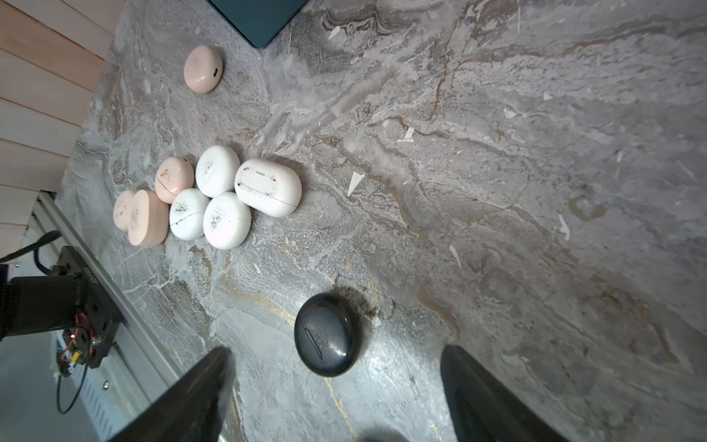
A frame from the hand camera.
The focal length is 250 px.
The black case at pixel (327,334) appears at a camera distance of 16.0 cm.
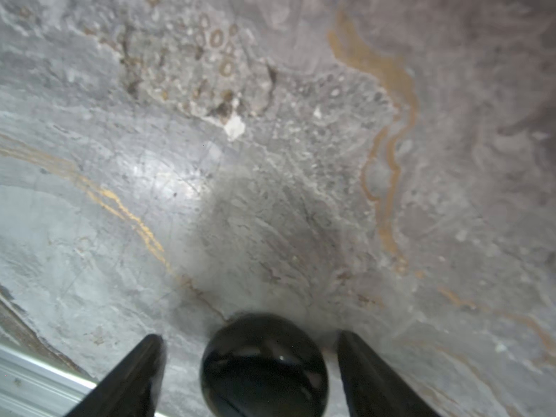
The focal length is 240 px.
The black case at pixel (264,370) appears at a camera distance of 8.7 cm.
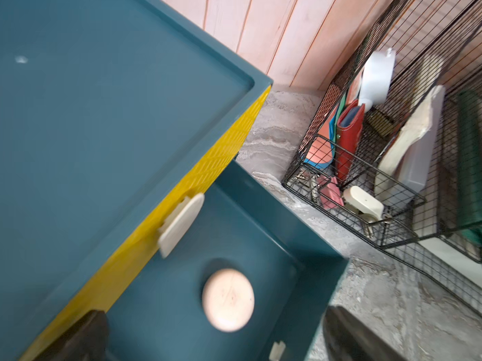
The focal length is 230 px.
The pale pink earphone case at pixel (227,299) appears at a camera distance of 20.3 cm.
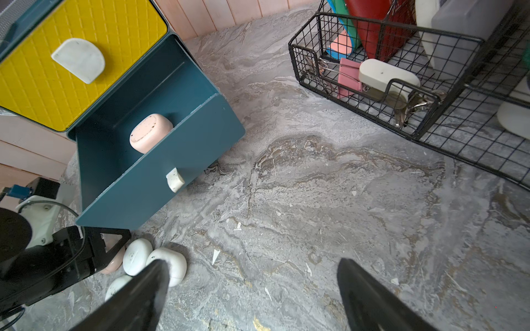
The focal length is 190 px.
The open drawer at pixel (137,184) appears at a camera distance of 18.8 cm.
